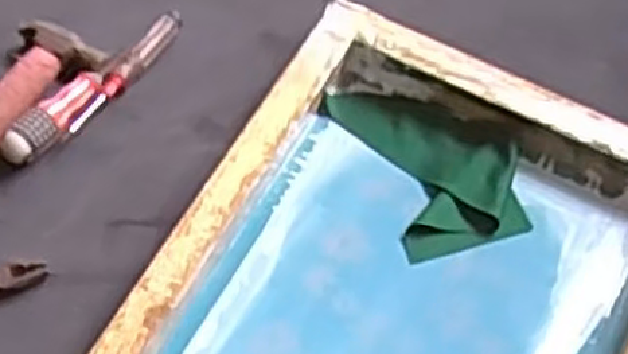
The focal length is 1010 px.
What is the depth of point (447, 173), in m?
0.863
